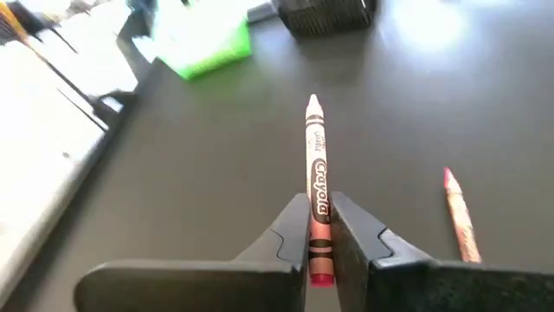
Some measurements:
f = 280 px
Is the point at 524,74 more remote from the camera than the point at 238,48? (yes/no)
no
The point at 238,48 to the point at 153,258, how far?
~0.321 m
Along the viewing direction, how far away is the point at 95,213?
It's roughly 0.322 m from the lens.
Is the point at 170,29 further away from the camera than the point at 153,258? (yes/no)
yes
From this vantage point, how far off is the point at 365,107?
I'd say 0.286 m.
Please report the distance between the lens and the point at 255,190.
Close to 0.265 m.
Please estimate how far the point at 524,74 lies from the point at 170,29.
Best guess: 0.506 m.
